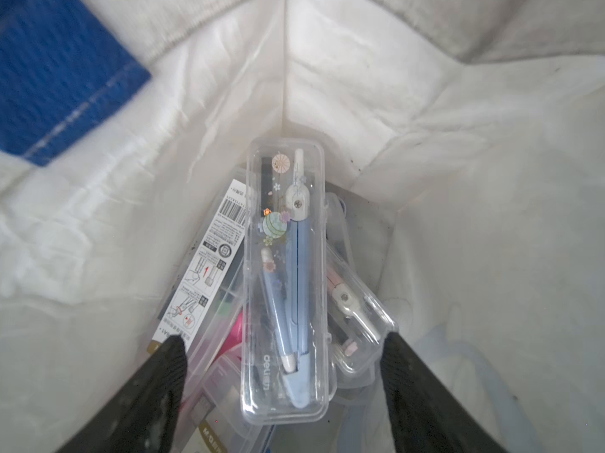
Prompt: How far in front of the tool tip does the labelled case at <213, 262> sit along the gripper's pointing direction, ignoring sideways offset, in cm? No need to be exact. Tell me briefly.
Response: Looks like 8 cm.

Prompt: Am I to the right of the labelled case at <213, 262>, meaning I should slide left?
Response: Yep.

